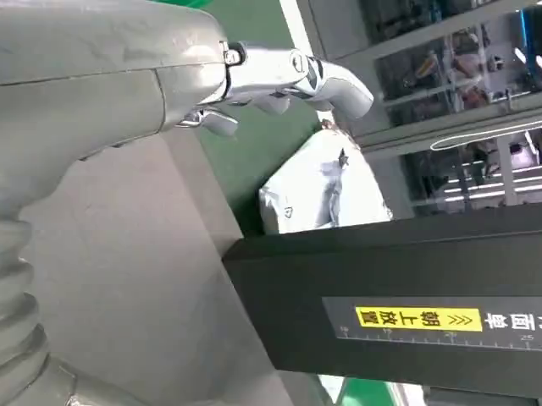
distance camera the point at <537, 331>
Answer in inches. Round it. Close to 8 inches.
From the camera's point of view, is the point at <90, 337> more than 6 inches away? yes
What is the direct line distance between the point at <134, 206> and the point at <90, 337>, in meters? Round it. 0.08 meters
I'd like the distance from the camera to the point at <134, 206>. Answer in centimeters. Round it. About 24 centimeters from the camera.
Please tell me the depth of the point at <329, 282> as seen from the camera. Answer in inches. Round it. It's roughly 10 inches from the lens.
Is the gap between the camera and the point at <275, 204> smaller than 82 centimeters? yes
